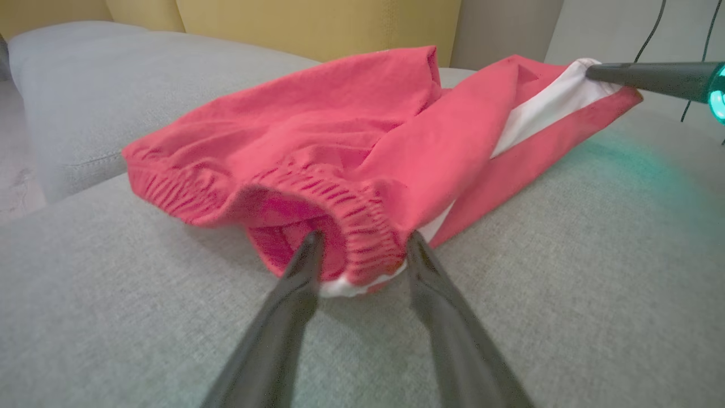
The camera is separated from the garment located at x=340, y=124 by 17.6 cm.
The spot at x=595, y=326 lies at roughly 13.5 cm from the camera.
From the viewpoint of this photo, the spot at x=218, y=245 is 15.5 cm away.
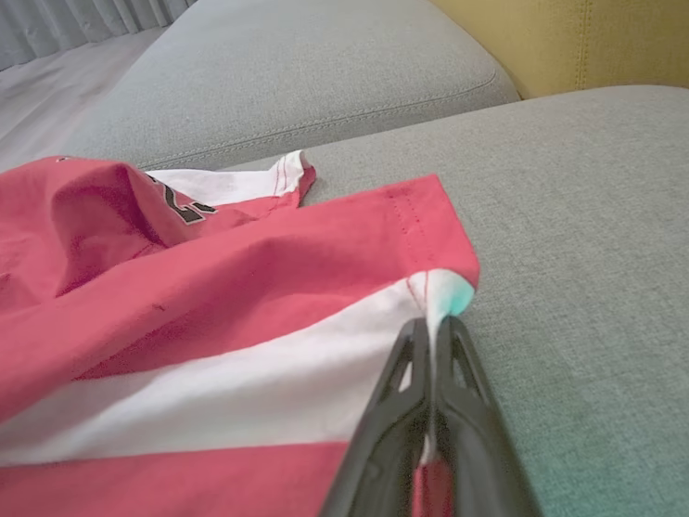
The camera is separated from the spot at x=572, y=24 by 43.6 cm.
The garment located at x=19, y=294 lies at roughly 21.2 cm from the camera.
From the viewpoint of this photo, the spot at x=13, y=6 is 321.2 cm away.
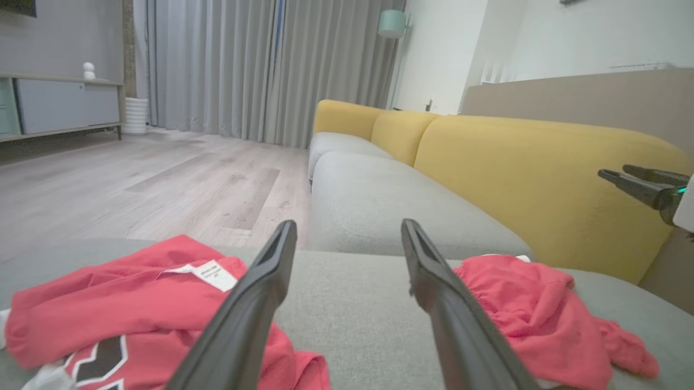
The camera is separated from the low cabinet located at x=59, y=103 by 159.9 cm.
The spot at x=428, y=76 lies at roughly 229.9 cm from the camera.
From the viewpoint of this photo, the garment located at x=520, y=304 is 28.2 cm away.
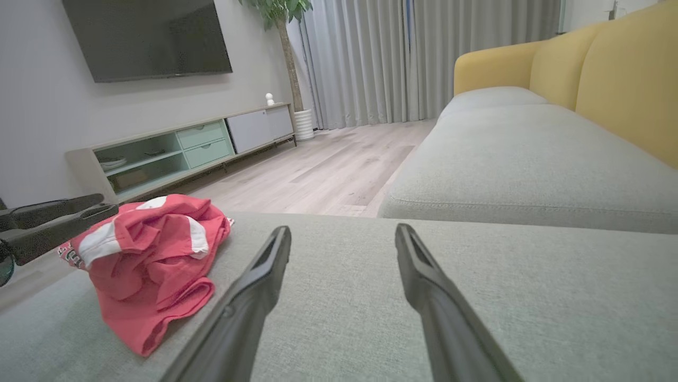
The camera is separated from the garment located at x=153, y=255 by 27.6 cm.
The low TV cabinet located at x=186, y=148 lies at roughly 193.6 cm from the camera.
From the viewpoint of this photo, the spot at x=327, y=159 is 227.8 cm away.
